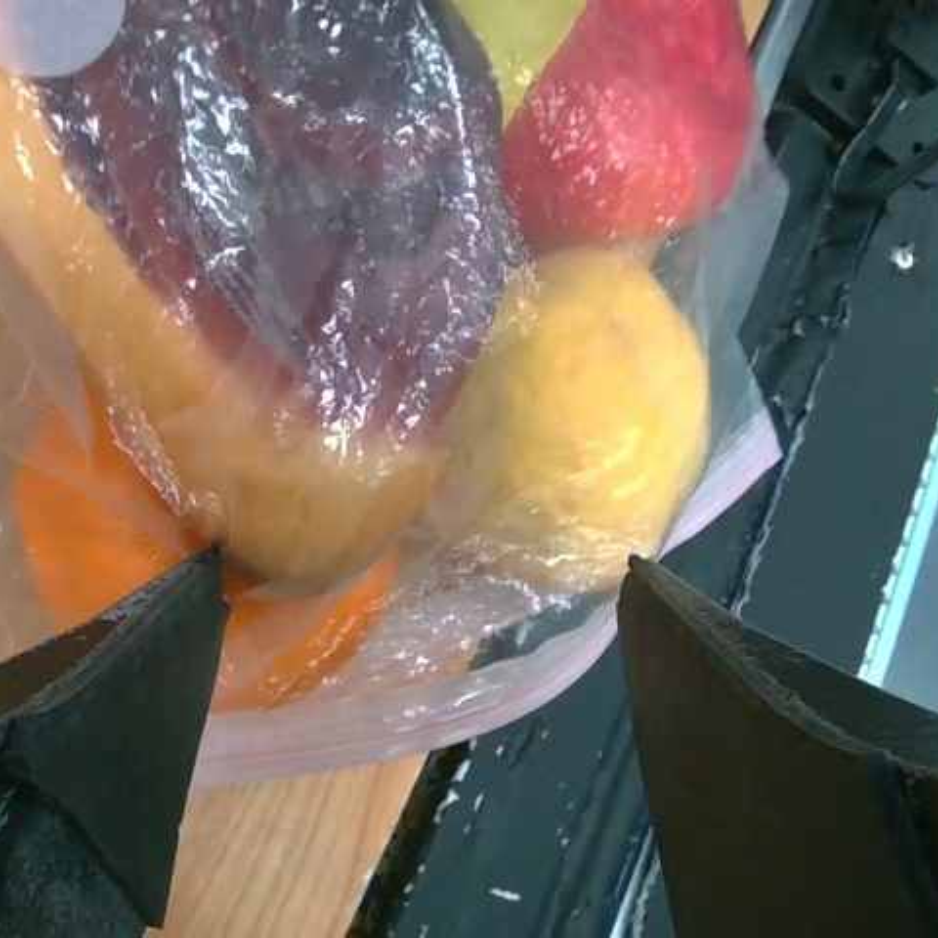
Is the tool tip left of the orange fruit at pixel column 106, row 538? Write 1 for yes and 0 for no. -> 0
